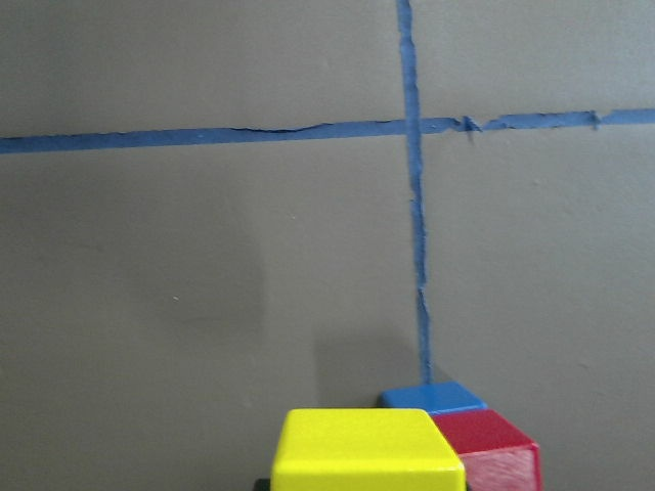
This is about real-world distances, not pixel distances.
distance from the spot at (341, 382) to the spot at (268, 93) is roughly 19 cm
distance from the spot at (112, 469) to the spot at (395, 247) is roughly 22 cm
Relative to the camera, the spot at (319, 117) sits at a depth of 30 cm.
